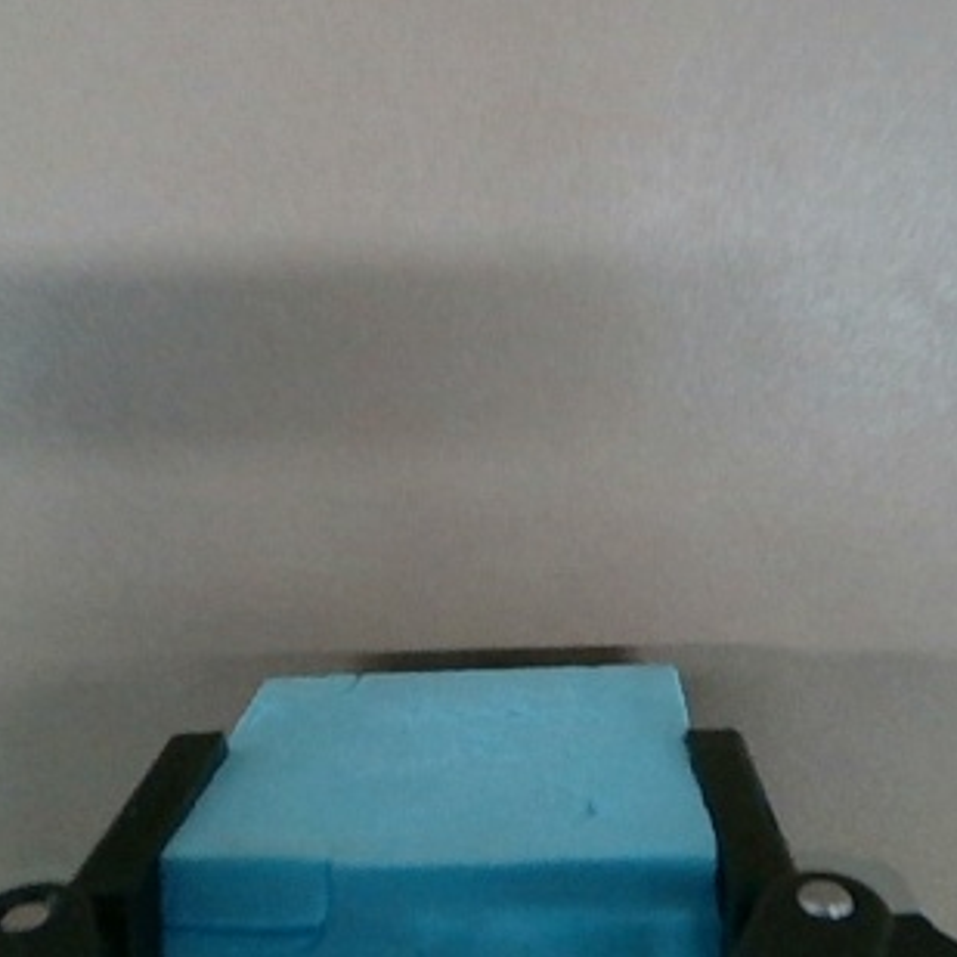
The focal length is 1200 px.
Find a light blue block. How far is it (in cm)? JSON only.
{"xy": [444, 878], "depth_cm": 12.1}
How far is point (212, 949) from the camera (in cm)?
12.4
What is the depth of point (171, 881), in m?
0.127
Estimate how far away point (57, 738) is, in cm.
19.8
